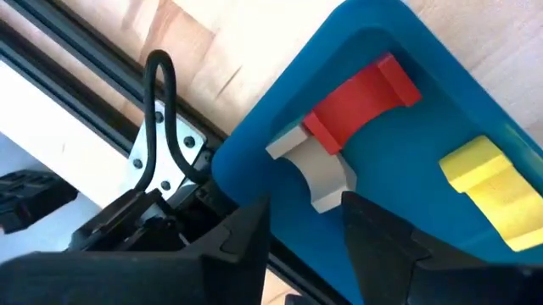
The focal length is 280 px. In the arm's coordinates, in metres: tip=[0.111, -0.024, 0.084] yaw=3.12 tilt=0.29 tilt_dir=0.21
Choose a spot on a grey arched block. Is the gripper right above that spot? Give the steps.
Grey arched block: at (318, 173)
Spot straight below the gripper: (321, 144)
Error right in the image ≈ -0.001 m
Error up in the image ≈ -0.022 m
Image right, in the arm's axes = (cos(yaw), sin(yaw)) = (cos(3.12), sin(3.12)) = (-1.000, 0.022)
Image up, in the arm's axes = (-sin(yaw), cos(yaw)) = (-0.022, -1.000)
Move = error right * image right + error up * image up = -0.001 * (-1.000, 0.022) + (-0.022) * (-0.022, -1.000) = (0.001, 0.022) m
New position = tip + move = (0.111, -0.024) + (0.001, 0.022) = (0.112, -0.002) m
Length of the move = sqrt(0.001^2 + 0.022^2) = 0.022 m
Lined up (within 0.02 m)? 0.022 >= 0.02, so no
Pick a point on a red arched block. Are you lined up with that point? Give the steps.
Red arched block: at (361, 97)
Spot straight below the gripper: (321, 144)
Error right in the image ≈ 0.020 m
Error up in the image ≈ 0.029 m
Image right, in the arm's axes = (cos(yaw), sin(yaw)) = (cos(3.12), sin(3.12)) = (-1.000, 0.022)
Image up, in the arm's axes = (-sin(yaw), cos(yaw)) = (-0.022, -1.000)
Move = error right * image right + error up * image up = 0.020 * (-1.000, 0.022) + 0.029 * (-0.022, -1.000) = (-0.021, -0.029) m
New position = tip + move = (0.111, -0.024) + (-0.021, -0.029) = (0.090, -0.053) m
Length of the move = sqrt((-0.021)^2 + (-0.029)^2) = 0.036 m
Lined up (within 0.02 m)? 0.036 >= 0.02, so no
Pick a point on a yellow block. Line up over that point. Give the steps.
Yellow block: at (487, 183)
Spot straight below the gripper: (321, 144)
Error right in the image ≈ 0.096 m
Error up in the image ≈ -0.017 m
Image right, in the arm's axes = (cos(yaw), sin(yaw)) = (cos(3.12), sin(3.12)) = (-1.000, 0.022)
Image up, in the arm's axes = (-sin(yaw), cos(yaw)) = (-0.022, -1.000)
Move = error right * image right + error up * image up = 0.096 * (-1.000, 0.022) + (-0.017) * (-0.022, -1.000) = (-0.096, 0.019) m
New position = tip + move = (0.111, -0.024) + (-0.096, 0.019) = (0.015, -0.005) m
Length of the move = sqrt((-0.096)^2 + 0.019^2) = 0.098 m
Lined up before moving (within 0.02 m)? 0.098 >= 0.02, so no
